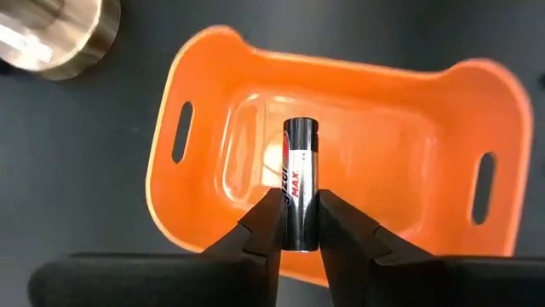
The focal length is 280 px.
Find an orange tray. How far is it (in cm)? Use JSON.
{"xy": [413, 124], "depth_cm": 16.5}
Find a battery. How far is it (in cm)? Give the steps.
Position in the image: (300, 144)
Endpoints: (299, 118), (299, 251)
Size in pixels = 251 - 118 = 133 px
Physical size ≈ 4.5 cm
Distance = focal length * physical size / size in pixels = 280 * 4.5 / 133 = 9.5 cm
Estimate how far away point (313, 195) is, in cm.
9.5
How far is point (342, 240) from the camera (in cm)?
7.3
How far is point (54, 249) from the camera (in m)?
0.201
